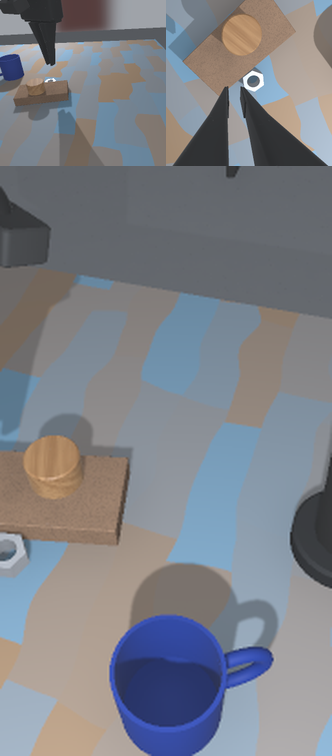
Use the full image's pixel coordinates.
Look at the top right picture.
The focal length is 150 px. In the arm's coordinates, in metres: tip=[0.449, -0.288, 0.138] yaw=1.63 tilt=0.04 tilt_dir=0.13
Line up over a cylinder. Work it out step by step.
Cylinder: at (241, 34)
Going straight down, the gripper lands at: (232, 74)
Error right in the picture: about 0.009 m
Error up in the picture: about 0.062 m
Picture right, in the arm's axes = (cos(yaw), sin(yaw)) = (cos(1.63), sin(1.63)) = (-0.059, 0.998)
Picture up, in the arm's axes = (-sin(yaw), cos(yaw)) = (-0.998, -0.059)
Move = error right * picture right + error up * picture up = 0.009 * (-0.059, 0.998) + 0.062 * (-0.998, -0.059) = (-0.062, 0.005) m
Goal = tip + move = (0.449, -0.288) + (-0.062, 0.005) = (0.387, -0.283) m
Length of the move = sqrt((-0.062)^2 + 0.005^2) = 0.062 m
Already lined up (within 0.02 m)? 0.062 >= 0.02, so no
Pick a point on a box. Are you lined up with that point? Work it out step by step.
Box: at (230, 65)
Going straight down, the gripper lands at: (232, 74)
Error right in the picture: about -0.002 m
Error up in the picture: about 0.015 m
Picture right, in the arm's axes = (cos(yaw), sin(yaw)) = (cos(1.63), sin(1.63)) = (-0.059, 0.998)
Picture up, in the arm's axes = (-sin(yaw), cos(yaw)) = (-0.998, -0.059)
Move = error right * picture right + error up * picture up = -0.002 * (-0.059, 0.998) + 0.015 * (-0.998, -0.059) = (-0.015, -0.003) m
Goal = tip + move = (0.449, -0.288) + (-0.015, -0.003) = (0.434, -0.291) m
Length of the move = sqrt((-0.015)^2 + (-0.003)^2) = 0.015 m
Lined up (within 0.02 m)? 0.015 < 0.02, so yes
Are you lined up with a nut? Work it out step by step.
Nut: at (255, 84)
Going straight down, the gripper lands at: (232, 74)
Error right in the picture: about 0.041 m
Error up in the picture: about -0.022 m
Picture right, in the arm's axes = (cos(yaw), sin(yaw)) = (cos(1.63), sin(1.63)) = (-0.059, 0.998)
Picture up, in the arm's axes = (-sin(yaw), cos(yaw)) = (-0.998, -0.059)
Move = error right * picture right + error up * picture up = 0.041 * (-0.059, 0.998) + (-0.022) * (-0.998, -0.059) = (0.020, 0.042) m
Goal = tip + move = (0.449, -0.288) + (0.020, 0.042) = (0.469, -0.246) m
Length of the move = sqrt(0.020^2 + 0.042^2) = 0.047 m
Lined up (within 0.02 m)? 0.047 >= 0.02, so no
